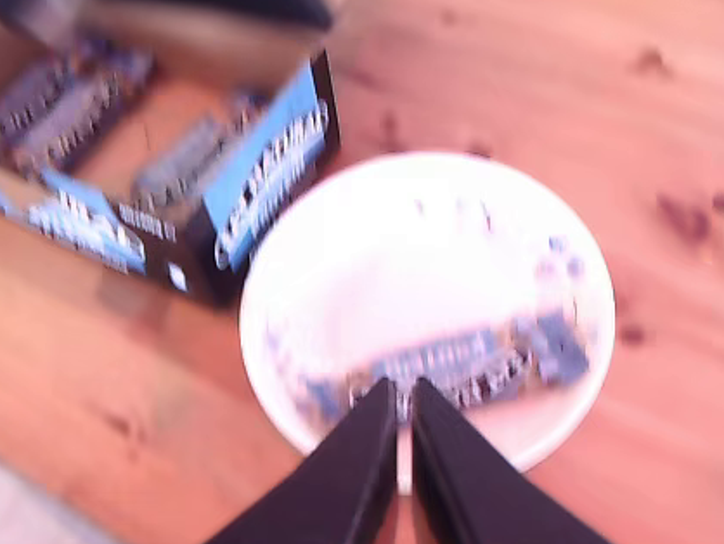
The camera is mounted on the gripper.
Guess how far the surface at (179, 300) is from the lens. Answer in inches. Answer in JSON.
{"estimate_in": 18.3}
From the surface at (179, 300), how far is the surface at (603, 104)? Answer in inches. Answer in JSON.
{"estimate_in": 11.9}
What depth would a depth sensor at the camera report for the surface at (63, 487)? Answer in inches. Answer in JSON.
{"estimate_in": 16.2}
closer one? the surface at (184, 64) / the surface at (614, 364)
Answer in JSON.
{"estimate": "surface at (614, 364)"}
